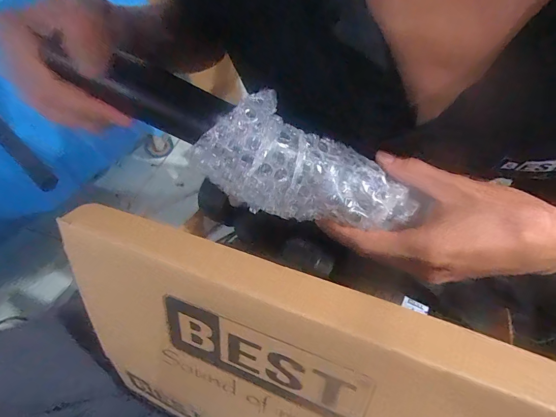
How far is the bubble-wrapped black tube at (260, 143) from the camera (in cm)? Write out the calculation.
Opposite edges: (45, 44), (427, 204)
Real size ≈ 27.4 cm
Size in pixels = sqrt((427 - 45)^2 + (204 - 44)^2) = 414 px
Focal length ≈ 340 px
Distance = focal length * real size / size in pixels = 340 * 27.4 / 414 = 22.5 cm
